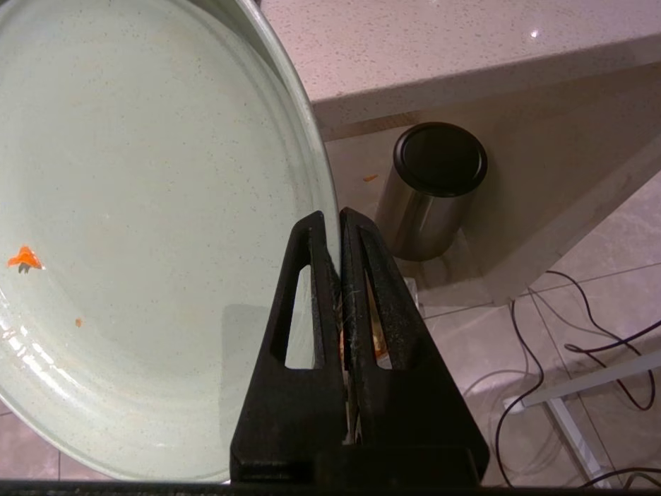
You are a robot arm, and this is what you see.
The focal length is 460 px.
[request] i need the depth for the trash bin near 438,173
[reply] Roughly 100.4 cm from the viewpoint.
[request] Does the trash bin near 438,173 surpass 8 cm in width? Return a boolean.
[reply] true
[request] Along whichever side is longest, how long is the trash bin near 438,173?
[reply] I make the trash bin near 438,173 about 36.6 cm.
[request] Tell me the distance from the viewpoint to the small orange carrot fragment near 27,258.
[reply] The depth is 20.0 cm.
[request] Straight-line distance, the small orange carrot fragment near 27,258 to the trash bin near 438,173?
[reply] About 92.7 cm apart.
